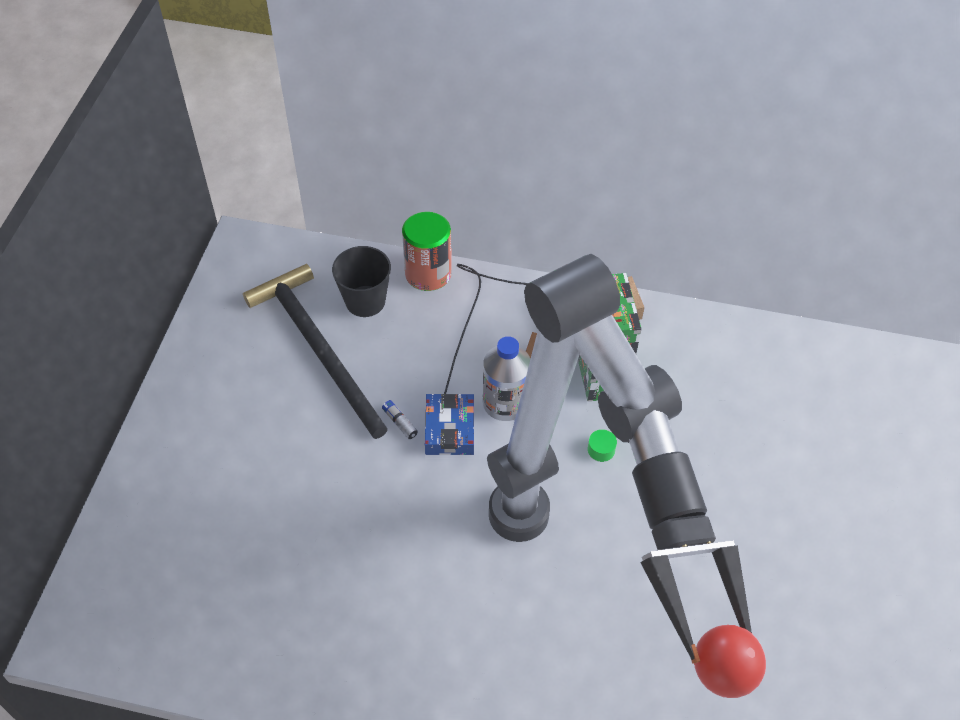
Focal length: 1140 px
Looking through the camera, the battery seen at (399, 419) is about one hundred sixty-three centimetres away.
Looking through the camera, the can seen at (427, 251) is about one hundred seventy-one centimetres away.
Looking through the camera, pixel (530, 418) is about one hundred twenty-eight centimetres away.
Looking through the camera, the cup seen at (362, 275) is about one hundred seventy-seven centimetres away.
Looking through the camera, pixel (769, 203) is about two hundred five centimetres away.
